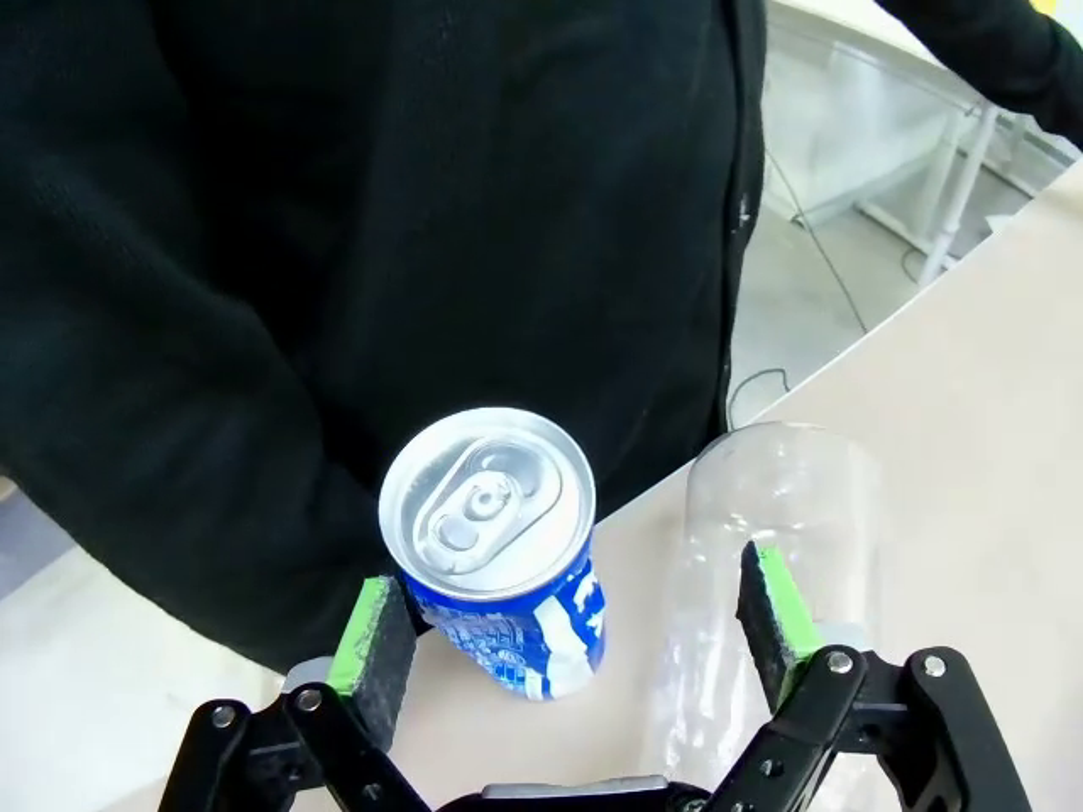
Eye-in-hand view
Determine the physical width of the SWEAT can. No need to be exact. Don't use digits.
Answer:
four centimetres
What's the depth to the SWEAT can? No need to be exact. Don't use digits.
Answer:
fifteen centimetres
